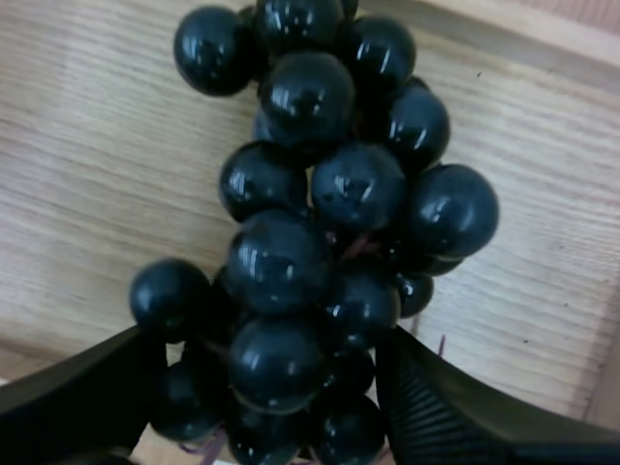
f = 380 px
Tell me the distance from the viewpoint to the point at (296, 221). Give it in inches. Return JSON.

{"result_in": 2.9}

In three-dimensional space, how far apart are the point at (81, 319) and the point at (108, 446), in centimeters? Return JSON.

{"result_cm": 6.0}

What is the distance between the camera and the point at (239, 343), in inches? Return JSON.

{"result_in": 2.9}

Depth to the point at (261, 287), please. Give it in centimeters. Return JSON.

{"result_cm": 6.9}

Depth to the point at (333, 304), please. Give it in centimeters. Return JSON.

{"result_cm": 7.9}

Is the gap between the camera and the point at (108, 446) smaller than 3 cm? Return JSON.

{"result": false}

